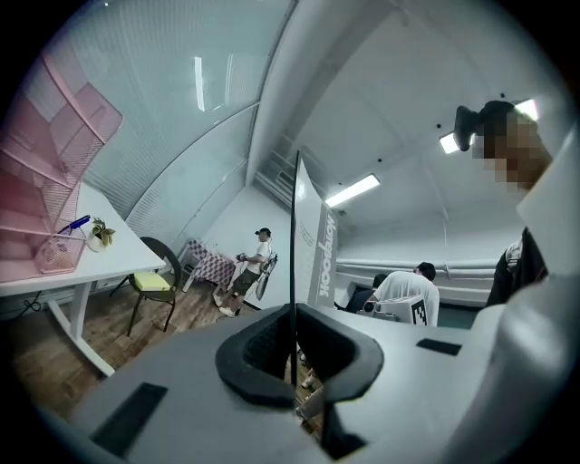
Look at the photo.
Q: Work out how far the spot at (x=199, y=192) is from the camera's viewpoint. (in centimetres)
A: 143.9
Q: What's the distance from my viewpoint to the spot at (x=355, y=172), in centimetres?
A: 238.0
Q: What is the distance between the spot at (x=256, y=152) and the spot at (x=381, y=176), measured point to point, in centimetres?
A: 221.6
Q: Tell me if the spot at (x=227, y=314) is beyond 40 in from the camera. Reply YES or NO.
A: YES
